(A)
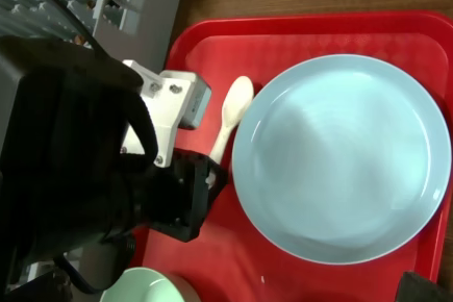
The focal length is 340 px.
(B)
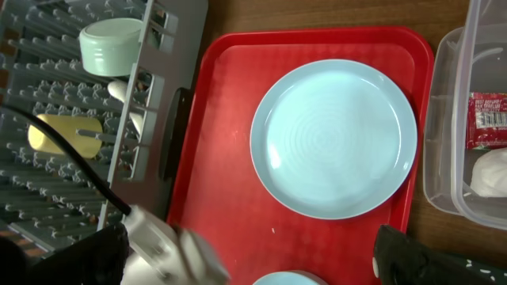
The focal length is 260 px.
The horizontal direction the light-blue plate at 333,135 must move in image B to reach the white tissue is right.
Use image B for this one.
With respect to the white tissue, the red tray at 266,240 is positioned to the left in the frame.
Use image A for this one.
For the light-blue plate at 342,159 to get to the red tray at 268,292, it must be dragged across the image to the left.
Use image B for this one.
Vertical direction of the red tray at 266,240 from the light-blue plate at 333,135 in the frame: down
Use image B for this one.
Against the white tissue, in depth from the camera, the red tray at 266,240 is farther.
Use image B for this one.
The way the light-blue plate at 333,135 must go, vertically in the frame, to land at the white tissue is down.
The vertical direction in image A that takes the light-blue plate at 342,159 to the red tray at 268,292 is down.
